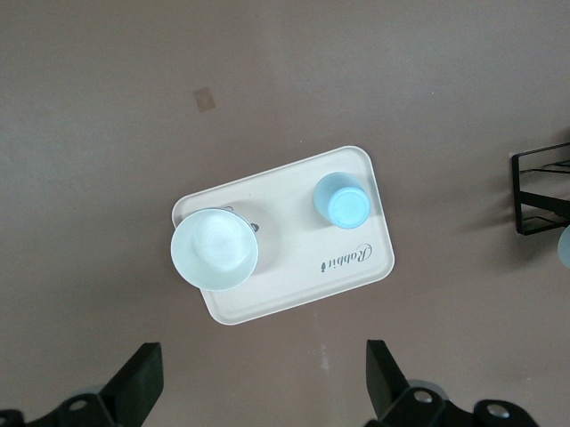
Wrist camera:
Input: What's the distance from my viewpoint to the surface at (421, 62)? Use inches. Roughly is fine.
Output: That's 19 in.
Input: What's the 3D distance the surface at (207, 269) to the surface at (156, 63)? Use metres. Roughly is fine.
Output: Close to 0.30 m.
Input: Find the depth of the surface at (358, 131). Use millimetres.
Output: I'd estimate 504 mm.
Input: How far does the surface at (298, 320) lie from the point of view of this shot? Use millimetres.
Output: Somewhere near 569 mm.
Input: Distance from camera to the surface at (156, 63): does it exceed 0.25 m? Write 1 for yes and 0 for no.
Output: 1
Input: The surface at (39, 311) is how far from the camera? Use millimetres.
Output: Looks like 541 mm.
